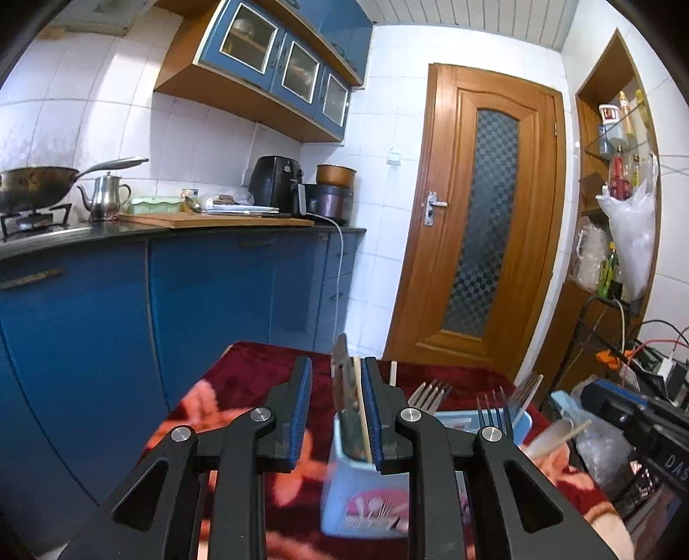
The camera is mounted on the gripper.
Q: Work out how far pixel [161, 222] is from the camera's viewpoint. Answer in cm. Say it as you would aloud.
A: Forty-seven centimetres.
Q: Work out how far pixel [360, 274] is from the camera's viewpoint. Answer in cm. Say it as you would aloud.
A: One hundred sixty-one centimetres.
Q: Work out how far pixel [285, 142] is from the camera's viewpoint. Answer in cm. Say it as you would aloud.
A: One hundred forty-three centimetres.
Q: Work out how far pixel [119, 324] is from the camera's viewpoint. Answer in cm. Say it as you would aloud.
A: Forty-two centimetres.
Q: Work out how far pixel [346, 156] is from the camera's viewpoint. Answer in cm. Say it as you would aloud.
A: One hundred forty-eight centimetres.
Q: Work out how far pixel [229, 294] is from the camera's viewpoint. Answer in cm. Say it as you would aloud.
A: Seventy-three centimetres.
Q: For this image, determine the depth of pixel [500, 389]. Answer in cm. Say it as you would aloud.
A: Forty-one centimetres.
